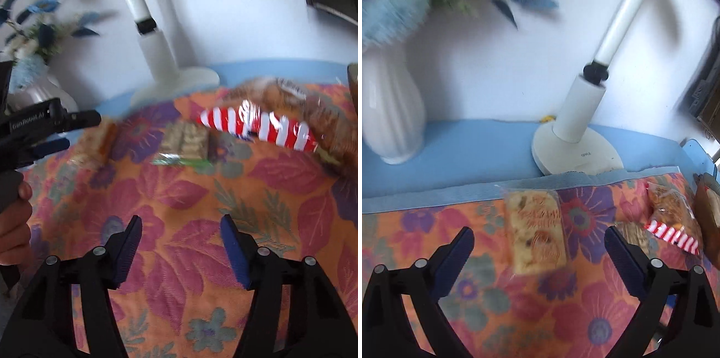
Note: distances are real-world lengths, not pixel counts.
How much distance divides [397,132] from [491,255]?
0.170 m

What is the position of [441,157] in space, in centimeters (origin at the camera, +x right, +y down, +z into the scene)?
(-13.1, -2.9, 19.6)

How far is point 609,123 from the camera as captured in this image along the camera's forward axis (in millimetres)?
372

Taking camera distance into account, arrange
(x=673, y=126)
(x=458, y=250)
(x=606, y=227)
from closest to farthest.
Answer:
(x=458, y=250) → (x=606, y=227) → (x=673, y=126)

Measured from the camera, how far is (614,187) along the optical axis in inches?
8.35

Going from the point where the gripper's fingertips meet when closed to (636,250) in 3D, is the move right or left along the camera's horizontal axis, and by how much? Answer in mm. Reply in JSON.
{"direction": "right", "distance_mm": 53}

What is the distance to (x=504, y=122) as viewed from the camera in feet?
0.896

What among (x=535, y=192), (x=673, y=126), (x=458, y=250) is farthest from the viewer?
(x=673, y=126)

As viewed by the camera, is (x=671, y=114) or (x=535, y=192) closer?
(x=535, y=192)

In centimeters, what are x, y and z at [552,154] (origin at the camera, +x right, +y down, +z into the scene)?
(1.6, -3.4, 23.1)

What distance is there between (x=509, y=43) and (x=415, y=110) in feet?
0.495

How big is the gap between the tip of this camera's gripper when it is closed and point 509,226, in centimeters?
2.3

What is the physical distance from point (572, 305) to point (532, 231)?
87mm

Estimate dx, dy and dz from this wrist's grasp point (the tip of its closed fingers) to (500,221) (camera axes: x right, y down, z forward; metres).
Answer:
(-0.039, 0.005, 0.031)

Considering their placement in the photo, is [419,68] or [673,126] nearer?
[419,68]

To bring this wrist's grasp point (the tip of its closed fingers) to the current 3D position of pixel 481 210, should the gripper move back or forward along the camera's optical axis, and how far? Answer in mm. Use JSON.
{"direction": "forward", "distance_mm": 32}

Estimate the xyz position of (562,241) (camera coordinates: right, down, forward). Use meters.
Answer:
(0.018, 0.053, 0.137)

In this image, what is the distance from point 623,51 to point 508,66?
0.675ft

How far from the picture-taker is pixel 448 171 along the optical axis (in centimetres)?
18.8

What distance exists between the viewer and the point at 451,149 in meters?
0.209

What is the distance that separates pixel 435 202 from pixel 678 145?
2.651ft

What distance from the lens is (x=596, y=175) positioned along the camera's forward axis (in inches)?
8.87

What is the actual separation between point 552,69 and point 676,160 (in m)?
0.477

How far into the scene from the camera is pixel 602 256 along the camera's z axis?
0.548ft

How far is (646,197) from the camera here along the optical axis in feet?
0.785

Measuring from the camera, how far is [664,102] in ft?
1.123
